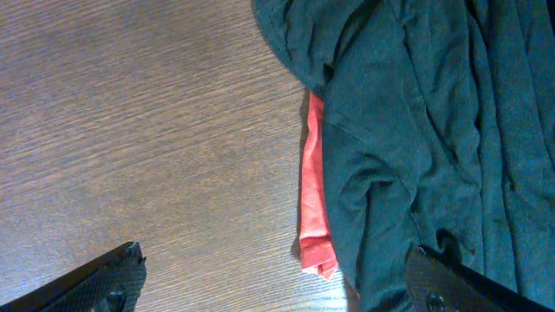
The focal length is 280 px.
**Question:** Can you tell how much farther the camera is from the point at (306,298) than from the point at (68,94)?
a. 0.035 metres b. 0.022 metres c. 0.056 metres d. 0.014 metres
**Answer:** a

**Question:** The point at (185,98) — depth?
a. 0.923 metres b. 0.432 metres c. 0.094 metres d. 0.202 metres
**Answer:** d

**Question:** From where the camera stands, is the point at (388,59) or the point at (144,215) closer?
a. the point at (388,59) b. the point at (144,215)
**Answer:** a

**Question:** Can you tell how far the point at (137,136) is from the camera?
a. 0.100 metres b. 0.205 metres
**Answer:** b

**Question:** Estimate the camera's range to the point at (490,18).
a. 0.192 metres b. 0.097 metres c. 0.382 metres d. 0.049 metres
**Answer:** a

**Question:** Find the distance between the point at (490,18) and the point at (137,136).
a. 0.263 metres b. 0.404 metres
**Answer:** a

